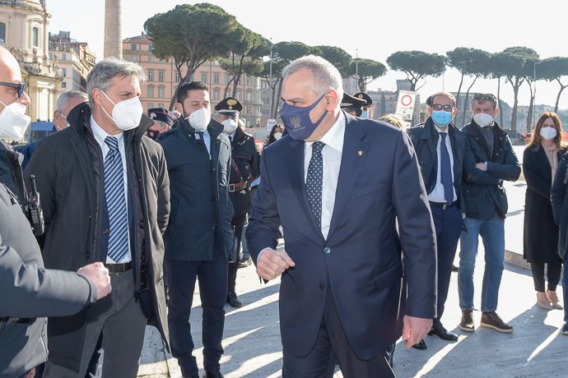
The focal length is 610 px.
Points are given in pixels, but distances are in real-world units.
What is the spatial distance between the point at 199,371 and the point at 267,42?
5873 centimetres

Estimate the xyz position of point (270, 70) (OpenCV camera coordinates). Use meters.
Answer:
(-1.27, -11.12, 56.41)

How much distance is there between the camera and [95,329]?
2.65 m

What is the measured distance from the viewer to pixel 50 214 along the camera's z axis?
2736 millimetres

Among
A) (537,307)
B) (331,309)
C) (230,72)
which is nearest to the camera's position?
(331,309)

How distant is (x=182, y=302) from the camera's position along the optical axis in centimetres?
379

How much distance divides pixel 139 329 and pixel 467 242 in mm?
3154

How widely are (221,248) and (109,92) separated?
4.60 feet

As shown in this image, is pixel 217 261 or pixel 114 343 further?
pixel 217 261

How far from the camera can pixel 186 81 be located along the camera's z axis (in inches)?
171

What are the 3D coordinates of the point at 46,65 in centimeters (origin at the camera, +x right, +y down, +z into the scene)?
(-2799, -1460, 7072)

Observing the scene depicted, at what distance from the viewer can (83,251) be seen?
2.68 metres

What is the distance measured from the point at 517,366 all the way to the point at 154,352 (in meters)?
2.56

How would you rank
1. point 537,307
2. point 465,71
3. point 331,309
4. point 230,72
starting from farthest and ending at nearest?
point 465,71, point 230,72, point 537,307, point 331,309

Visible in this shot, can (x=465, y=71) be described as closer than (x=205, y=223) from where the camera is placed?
No

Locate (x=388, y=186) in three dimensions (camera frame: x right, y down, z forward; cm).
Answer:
(42, -1, 248)

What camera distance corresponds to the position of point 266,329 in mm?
5094

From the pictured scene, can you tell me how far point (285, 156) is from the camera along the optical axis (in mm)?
2635

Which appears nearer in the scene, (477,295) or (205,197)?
(205,197)

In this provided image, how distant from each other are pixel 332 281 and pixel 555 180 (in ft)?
11.2

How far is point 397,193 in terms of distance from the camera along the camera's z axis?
2.47 m

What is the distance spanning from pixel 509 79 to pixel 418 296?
7668 cm

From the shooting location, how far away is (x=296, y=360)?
2.54 meters
